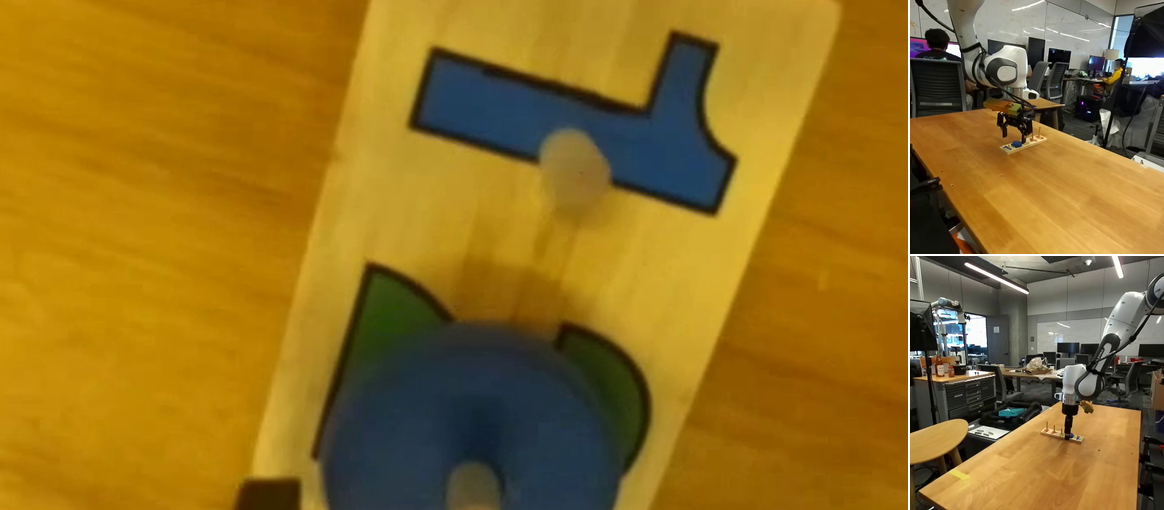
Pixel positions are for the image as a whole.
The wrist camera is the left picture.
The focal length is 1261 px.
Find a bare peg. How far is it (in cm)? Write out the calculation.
Location: (573, 172)
Endpoints: (547, 137), (596, 206)
Span in pixels = √((596 - 547)² + (206 - 137)²) = 85 px
Real span ≈ 1.1 cm
Depth = focal length × real span / span in pixels = 1261 × 1.1 / 85 = 16.3 cm
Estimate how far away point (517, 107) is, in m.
0.159
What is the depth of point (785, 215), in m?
0.167
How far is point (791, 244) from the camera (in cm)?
16.8
